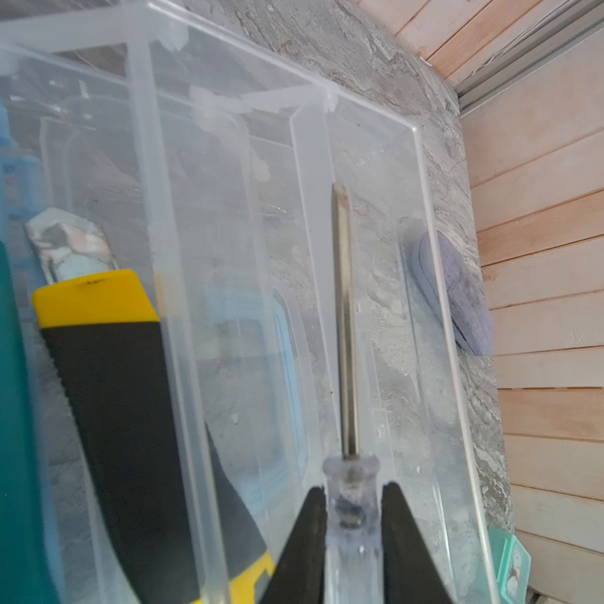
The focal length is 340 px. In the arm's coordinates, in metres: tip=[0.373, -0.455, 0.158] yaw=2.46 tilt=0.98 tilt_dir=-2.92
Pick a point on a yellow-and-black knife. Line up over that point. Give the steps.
Yellow-and-black knife: at (115, 376)
Spot straight below the gripper: (349, 508)
Gap right in the picture ~ -0.051 m
Gap up in the picture ~ 0.034 m
Picture right, in the arm's axes = (cos(yaw), sin(yaw)) = (cos(2.46), sin(2.46)) = (-0.777, 0.630)
Picture up, in the arm's axes = (-sin(yaw), cos(yaw)) = (-0.630, -0.777)
Move = gap right * picture right + gap up * picture up = -0.051 * (-0.777, 0.630) + 0.034 * (-0.630, -0.777) = (0.018, -0.059) m
Target = tip + move = (0.373, -0.455) + (0.018, -0.059) = (0.391, -0.514) m
Distance to move = sqrt(0.018**2 + (-0.059)**2) = 0.062 m
Lined up before the move (within 0.02 m)? 0.062 >= 0.02, so no
